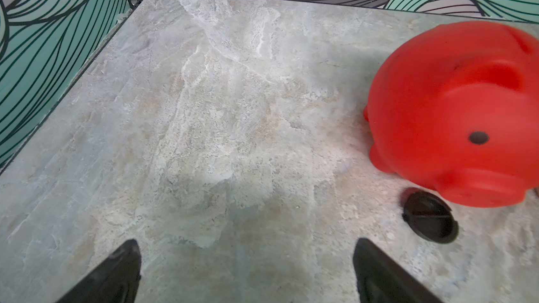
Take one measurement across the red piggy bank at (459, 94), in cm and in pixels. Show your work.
Actual span: about 10.9 cm
Endpoints: (459, 22), (459, 203)
Span in the image = 203 - 22 = 181 px
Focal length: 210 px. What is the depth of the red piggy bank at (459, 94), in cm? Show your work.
Depth = focal length * actual span / span in the image = 210 * 10.9 / 181 = 12.6 cm
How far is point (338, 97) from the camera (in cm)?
23.2
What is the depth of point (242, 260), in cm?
15.5
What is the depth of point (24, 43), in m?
0.240
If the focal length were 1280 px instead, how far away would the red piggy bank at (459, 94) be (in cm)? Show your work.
Depth = focal length * actual span / span in the image = 1280 * 10.9 / 181 = 77.1 cm
